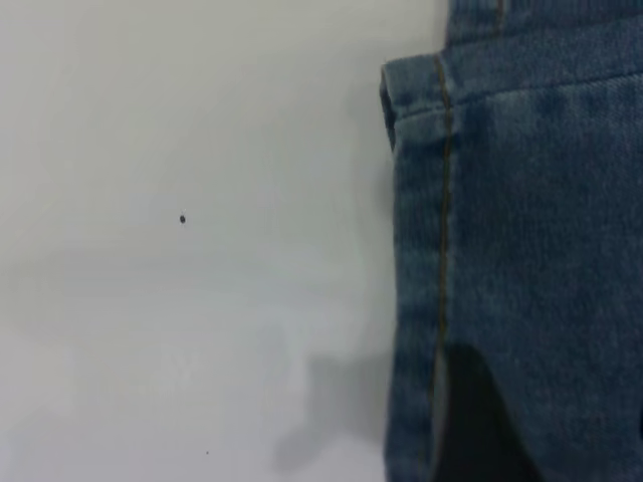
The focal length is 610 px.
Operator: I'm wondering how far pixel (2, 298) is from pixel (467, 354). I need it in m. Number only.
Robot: 0.178
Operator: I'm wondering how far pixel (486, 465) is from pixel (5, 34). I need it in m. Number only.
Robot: 0.240
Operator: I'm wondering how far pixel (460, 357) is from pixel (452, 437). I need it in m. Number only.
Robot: 0.029
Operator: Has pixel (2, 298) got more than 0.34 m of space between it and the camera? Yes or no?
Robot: No.
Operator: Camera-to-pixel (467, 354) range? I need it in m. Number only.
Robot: 0.121
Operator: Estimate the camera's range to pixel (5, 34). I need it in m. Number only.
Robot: 0.239
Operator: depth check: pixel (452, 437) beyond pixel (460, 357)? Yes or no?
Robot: No.
